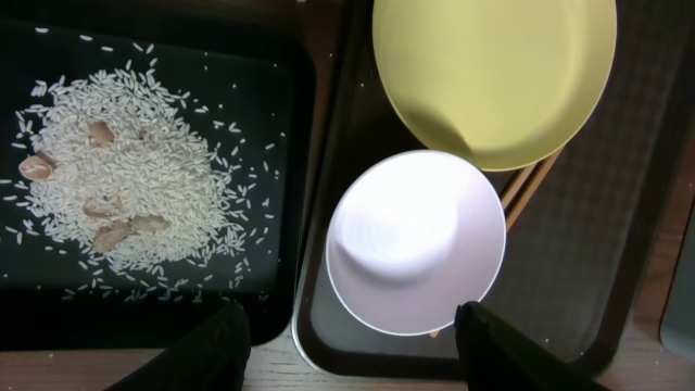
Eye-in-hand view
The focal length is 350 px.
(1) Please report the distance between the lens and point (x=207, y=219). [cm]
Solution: 23.2 cm.
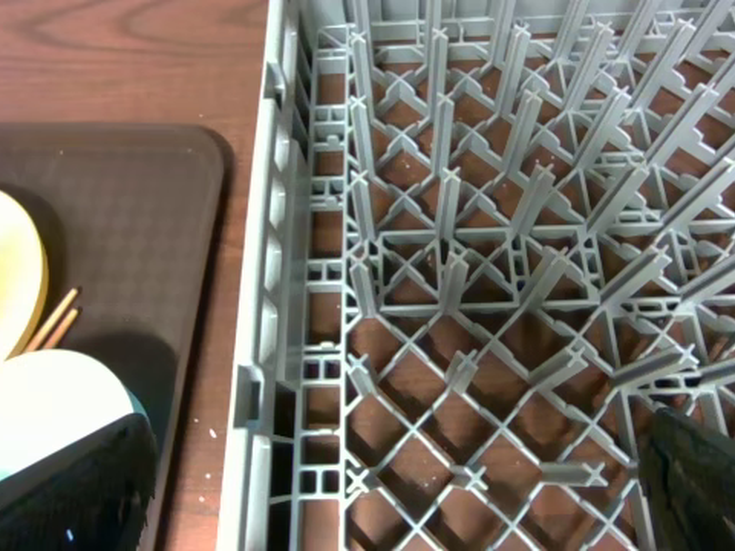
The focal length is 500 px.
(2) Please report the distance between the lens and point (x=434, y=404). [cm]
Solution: 31.0 cm.
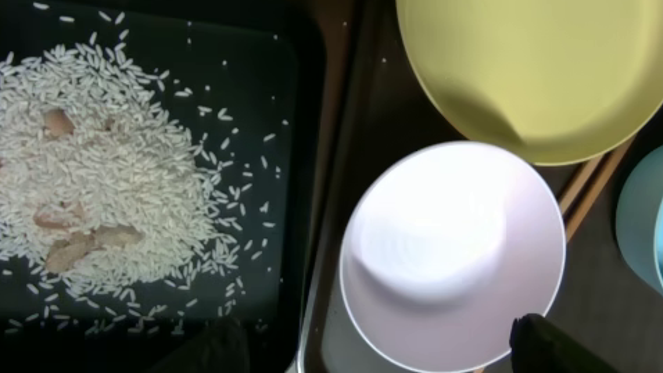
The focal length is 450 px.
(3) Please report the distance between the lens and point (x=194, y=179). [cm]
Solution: 24.2 cm.
